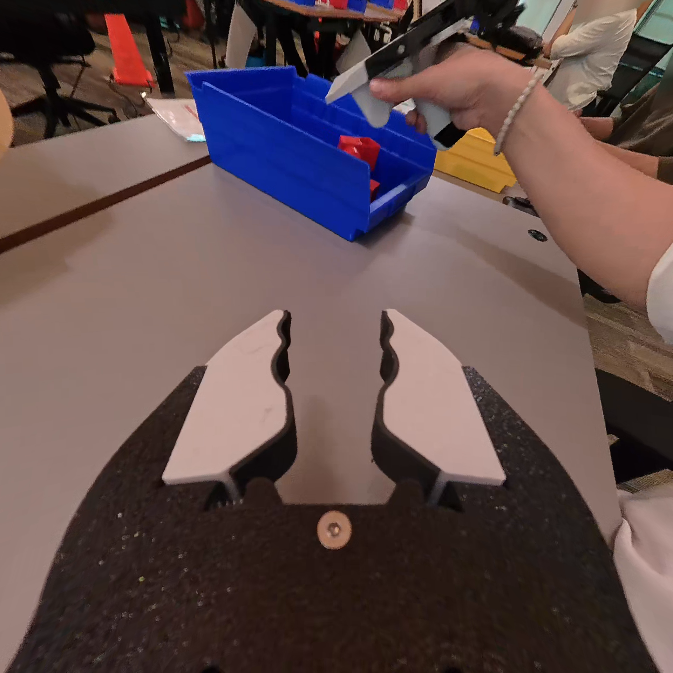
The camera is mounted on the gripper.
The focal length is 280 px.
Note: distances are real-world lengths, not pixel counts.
Pixel column 212, row 626 and pixel column 240, row 101 sit about 17.3 in from each other.
Pixel column 35, row 46 and pixel column 236, row 339 sit about 89.0 in from each other.
Pixel column 494, row 224 and pixel column 157, row 206 sit about 20.3 in from each other.
The estimated depth of pixel column 240, row 101 from the camera is 13.0 in.
The distance from the camera to pixel column 35, row 46 exceeds that to pixel column 371, row 86 by 40.3 in.
Comparing pixel column 157, row 206 and pixel column 212, row 626, the more distant object is pixel column 157, row 206.
Pixel column 494, row 224 and pixel column 236, row 339 differ in depth, and the closer of them is pixel column 236, row 339.
